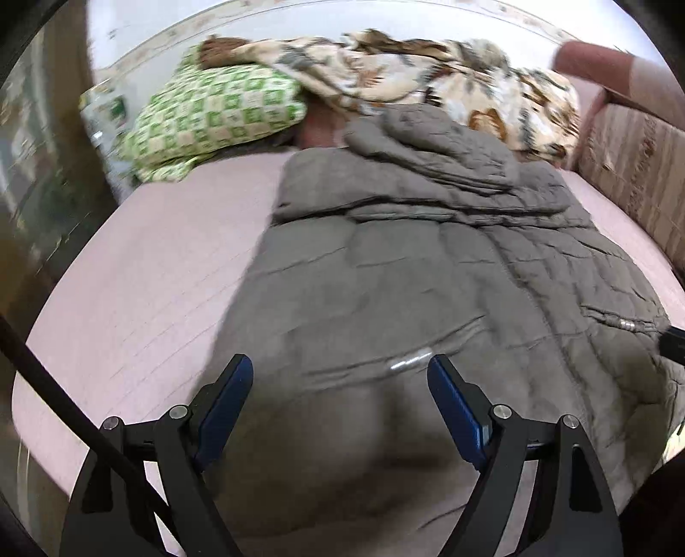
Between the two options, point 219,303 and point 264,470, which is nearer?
point 264,470

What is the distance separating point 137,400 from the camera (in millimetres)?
165

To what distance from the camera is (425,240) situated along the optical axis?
0.250 metres

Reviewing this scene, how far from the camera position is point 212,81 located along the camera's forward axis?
16.77 inches

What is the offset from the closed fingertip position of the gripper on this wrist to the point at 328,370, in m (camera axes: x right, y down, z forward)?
(-0.008, 0.019, 0.029)

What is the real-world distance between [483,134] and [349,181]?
271 millimetres

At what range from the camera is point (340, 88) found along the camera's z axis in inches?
17.96

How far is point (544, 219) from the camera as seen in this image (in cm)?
27.1

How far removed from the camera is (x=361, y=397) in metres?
0.148

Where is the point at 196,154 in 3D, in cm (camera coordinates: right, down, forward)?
(-36.7, -33.3, 53.6)

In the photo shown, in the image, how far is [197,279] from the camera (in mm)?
271

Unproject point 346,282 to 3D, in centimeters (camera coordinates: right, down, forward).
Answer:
(0.4, -0.2, 21.2)

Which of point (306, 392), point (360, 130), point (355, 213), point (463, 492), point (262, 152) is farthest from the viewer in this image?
point (262, 152)

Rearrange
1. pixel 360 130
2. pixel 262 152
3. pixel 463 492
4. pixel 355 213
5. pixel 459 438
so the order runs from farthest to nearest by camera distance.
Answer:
pixel 262 152, pixel 360 130, pixel 355 213, pixel 463 492, pixel 459 438

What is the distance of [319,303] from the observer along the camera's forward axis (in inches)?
7.77

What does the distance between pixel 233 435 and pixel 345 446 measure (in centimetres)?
6.7

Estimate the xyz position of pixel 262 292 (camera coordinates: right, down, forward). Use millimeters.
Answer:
(-65, 6, 209)

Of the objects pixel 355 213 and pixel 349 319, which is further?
pixel 355 213

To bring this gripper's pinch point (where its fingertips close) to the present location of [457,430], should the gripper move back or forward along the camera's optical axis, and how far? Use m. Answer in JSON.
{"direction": "back", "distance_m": 0.056}

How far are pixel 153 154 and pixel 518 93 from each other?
99.1 cm

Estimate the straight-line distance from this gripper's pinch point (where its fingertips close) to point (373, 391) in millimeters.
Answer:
40

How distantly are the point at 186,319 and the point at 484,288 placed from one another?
27.7 cm

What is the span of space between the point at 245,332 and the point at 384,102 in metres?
0.565

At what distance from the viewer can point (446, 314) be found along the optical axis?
7.05 inches

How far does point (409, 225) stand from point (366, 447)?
0.217 m

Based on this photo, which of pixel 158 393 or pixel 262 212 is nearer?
pixel 158 393

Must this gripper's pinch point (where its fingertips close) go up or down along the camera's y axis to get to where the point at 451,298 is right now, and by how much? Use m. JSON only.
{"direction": "up", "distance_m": 0.025}
